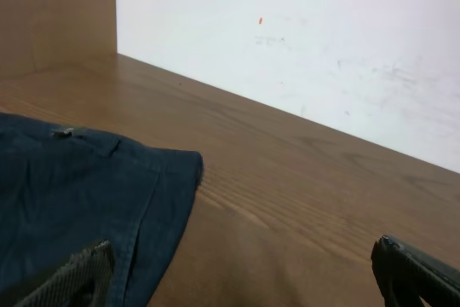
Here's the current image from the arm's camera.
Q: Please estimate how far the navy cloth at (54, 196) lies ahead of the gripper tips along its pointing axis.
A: Around 16.1 centimeters to go.
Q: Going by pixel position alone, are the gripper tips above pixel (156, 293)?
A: Yes.
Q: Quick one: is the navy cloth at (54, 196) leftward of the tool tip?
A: yes
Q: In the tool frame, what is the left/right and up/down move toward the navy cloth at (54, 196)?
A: It's 19.3 centimeters to the left and 9.0 centimeters down in the gripper's frame.
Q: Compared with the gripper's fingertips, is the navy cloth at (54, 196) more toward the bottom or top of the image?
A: The navy cloth at (54, 196) is nearer the top of the image than the gripper's fingertips.
